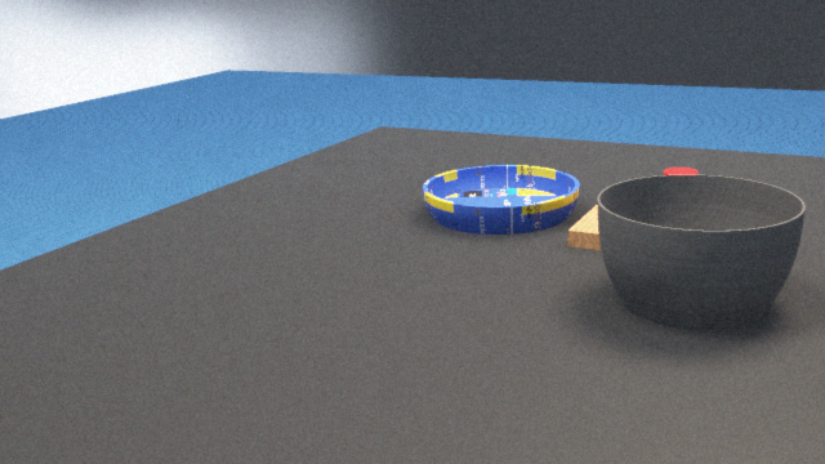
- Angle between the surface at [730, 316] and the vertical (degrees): 25°
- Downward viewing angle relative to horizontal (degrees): 19°
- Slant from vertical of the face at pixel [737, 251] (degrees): 3°
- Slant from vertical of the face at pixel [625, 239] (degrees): 3°
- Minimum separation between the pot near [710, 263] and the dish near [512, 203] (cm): 10 centimeters
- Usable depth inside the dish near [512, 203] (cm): 2 centimeters
